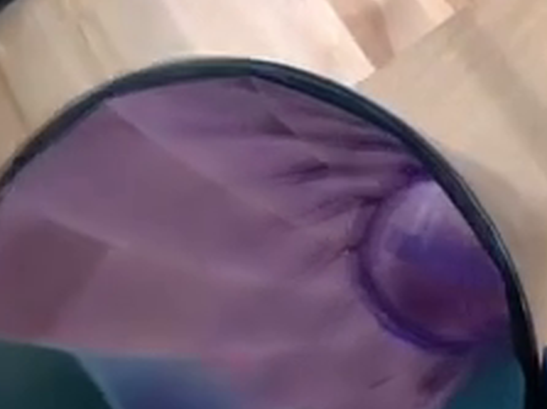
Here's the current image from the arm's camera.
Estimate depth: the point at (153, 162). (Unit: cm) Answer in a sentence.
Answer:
The camera is separated from the point at (153, 162) by 13.6 cm.
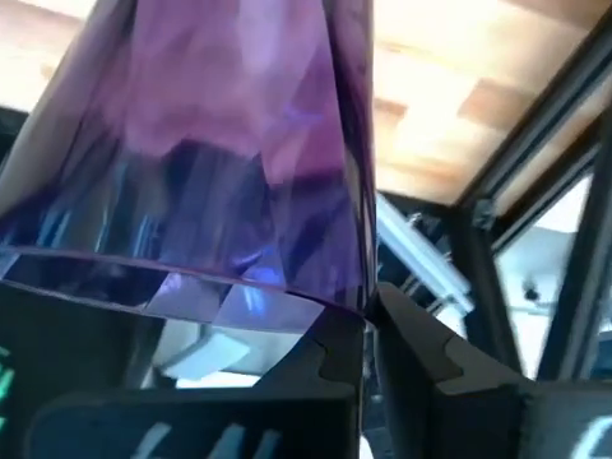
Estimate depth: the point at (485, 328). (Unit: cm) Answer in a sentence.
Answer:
The camera is separated from the point at (485, 328) by 31.8 cm.
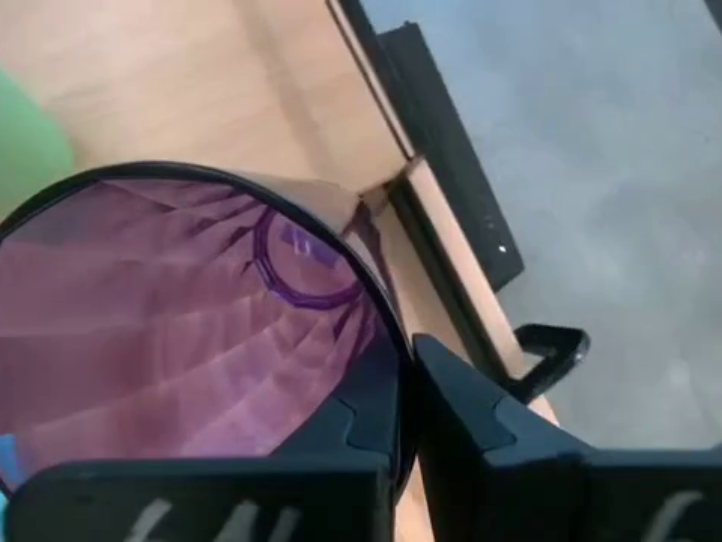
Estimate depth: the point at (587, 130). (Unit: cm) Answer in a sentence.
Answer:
The camera is separated from the point at (587, 130) by 133.4 cm.
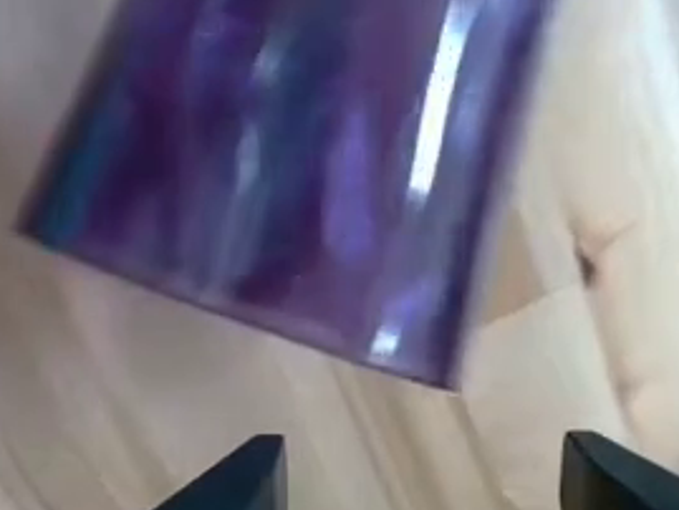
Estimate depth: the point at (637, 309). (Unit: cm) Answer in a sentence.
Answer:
The camera is separated from the point at (637, 309) by 23.8 cm.
